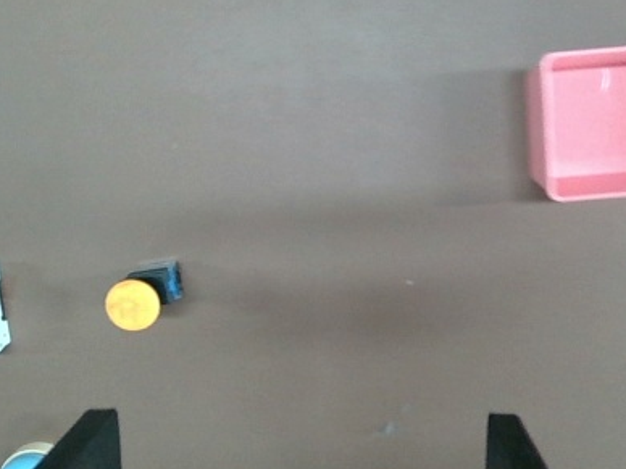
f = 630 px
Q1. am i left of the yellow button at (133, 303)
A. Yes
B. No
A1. B

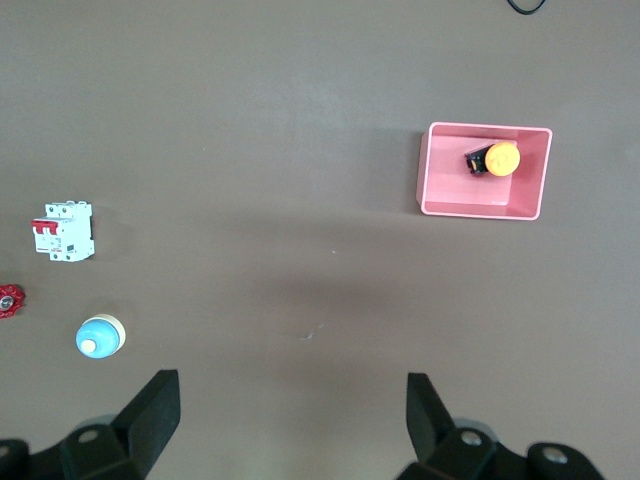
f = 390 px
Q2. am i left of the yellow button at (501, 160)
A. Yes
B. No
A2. A

